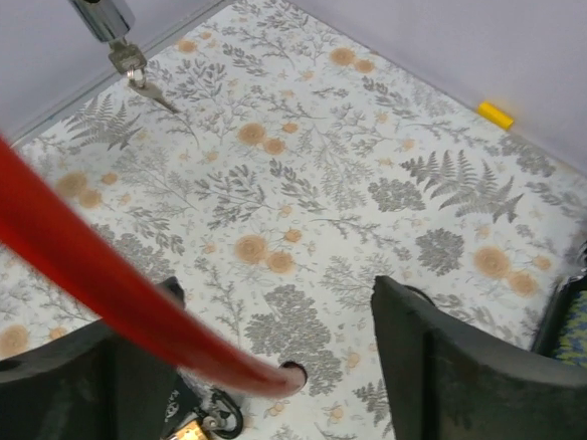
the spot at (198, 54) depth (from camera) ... 0.716 metres.
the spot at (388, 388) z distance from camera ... 0.141 metres.
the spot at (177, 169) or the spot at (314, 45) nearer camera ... The spot at (177, 169).
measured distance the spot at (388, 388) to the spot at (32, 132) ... 0.711 metres.
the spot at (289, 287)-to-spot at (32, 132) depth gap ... 0.150 metres.
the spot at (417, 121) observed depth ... 0.627 metres.
